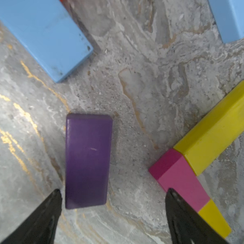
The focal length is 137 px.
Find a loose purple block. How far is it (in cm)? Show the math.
Position in the image: (88, 161)
Opposite edges: (86, 206), (89, 113)
Span in the image = √((89 − 86)² + (206 − 113)²) = 93 px
Actual span ≈ 6.4 cm
Distance = focal length × actual span ÷ span in the image = 137 × 6.4 ÷ 93 = 9.4 cm
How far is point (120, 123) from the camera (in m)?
0.11
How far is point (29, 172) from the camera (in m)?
0.10
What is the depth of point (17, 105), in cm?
8.6
